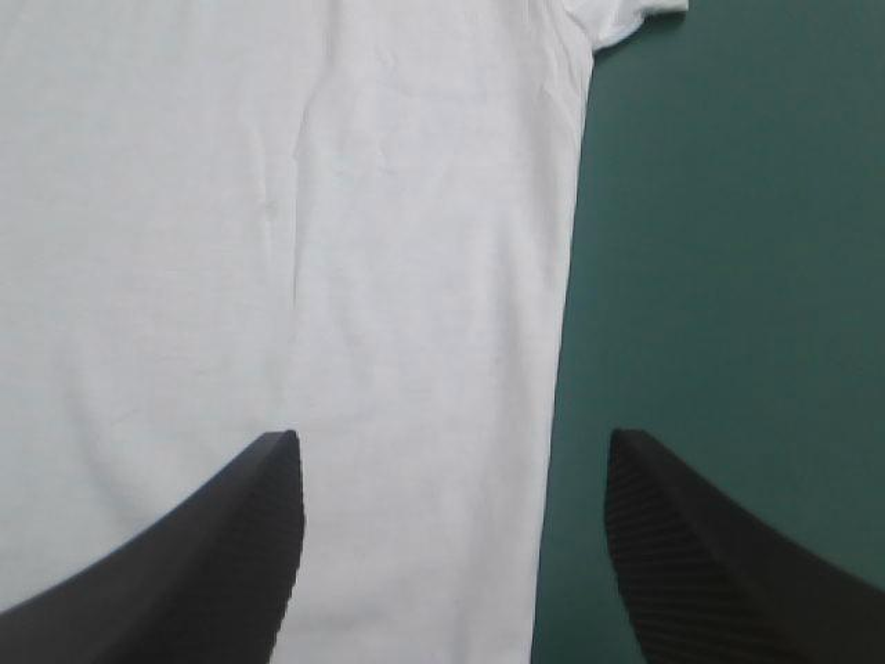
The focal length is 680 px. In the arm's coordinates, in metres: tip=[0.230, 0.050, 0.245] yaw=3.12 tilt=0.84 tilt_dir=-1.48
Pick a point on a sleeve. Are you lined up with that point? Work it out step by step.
Sleeve: pixel (610, 21)
Where the gripper would land if lowered straight down: (491, 572)
Offset right in the picture ≈ 0.074 m
Offset up in the picture ≈ 0.292 m
Picture right, in the arm's axes = (cos(yaw), sin(yaw)) = (cos(3.12), sin(3.12)) = (-1.000, 0.022)
Picture up, in the arm's axes = (-sin(yaw), cos(yaw)) = (-0.022, -1.000)
Move = offset right * picture right + offset up * picture up = 0.074 * (-1.000, 0.022) + 0.292 * (-0.022, -1.000) = (-0.080, -0.290) m
Goal = tip + move = (0.230, 0.050) + (-0.080, -0.290) = (0.150, -0.240) m
Length of the move = sqrt((-0.080)^2 + (-0.290)^2) = 0.301 m
Lined up (within 0.02 m)? 0.301 >= 0.02, so no
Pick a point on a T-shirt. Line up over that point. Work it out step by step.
T-shirt: pixel (286, 213)
Where the gripper would land if lowered straight down: (491, 572)
Offset right in the picture ≈ -0.102 m
Offset up in the picture ≈ 0.171 m
Picture right, in the arm's axes = (cos(yaw), sin(yaw)) = (cos(3.12), sin(3.12)) = (-1.000, 0.022)
Picture up, in the arm's axes = (-sin(yaw), cos(yaw)) = (-0.022, -1.000)
Move = offset right * picture right + offset up * picture up = -0.102 * (-1.000, 0.022) + 0.171 * (-0.022, -1.000) = (0.098, -0.173) m
Goal = tip + move = (0.230, 0.050) + (0.098, -0.173) = (0.328, -0.123) m
Length of the move = sqrt(0.098^2 + (-0.173)^2) = 0.199 m
Lined up before the move (within 0.02 m)? 0.199 >= 0.02, so no
